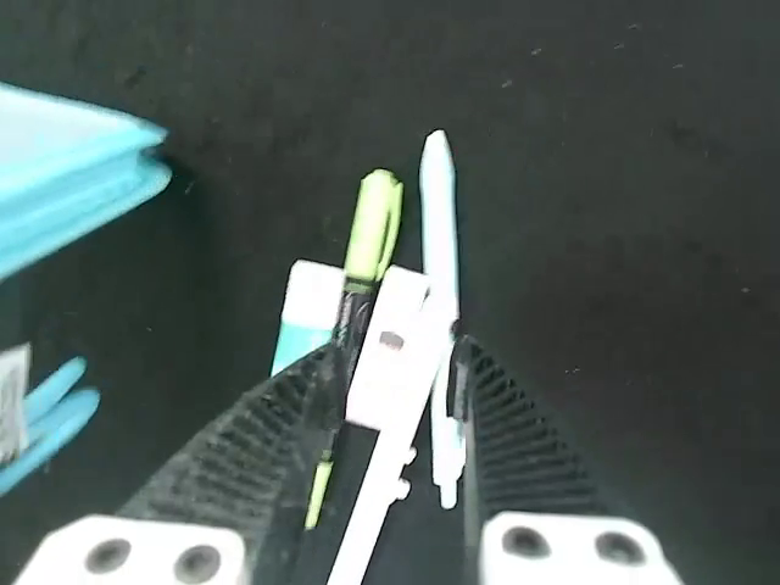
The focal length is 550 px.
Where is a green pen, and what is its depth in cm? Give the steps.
Location: (378, 212)
Edge pixels: (314, 527), (386, 171)
Span in the image = sqrt((386 - 314)^2 + (527 - 171)^2) = 363 px
Physical span ≈ 14.4 cm
Depth = focal length * physical span / span in the image = 550 * 14.4 / 363 = 21.8 cm
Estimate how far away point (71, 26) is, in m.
0.220
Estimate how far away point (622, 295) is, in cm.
22.4
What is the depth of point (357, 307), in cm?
21.4
